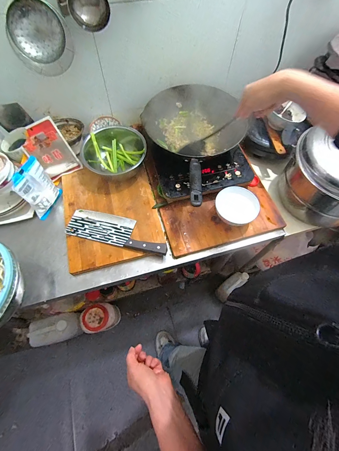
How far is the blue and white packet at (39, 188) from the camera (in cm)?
66.1
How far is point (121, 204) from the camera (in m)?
0.68
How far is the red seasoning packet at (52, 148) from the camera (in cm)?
70.1
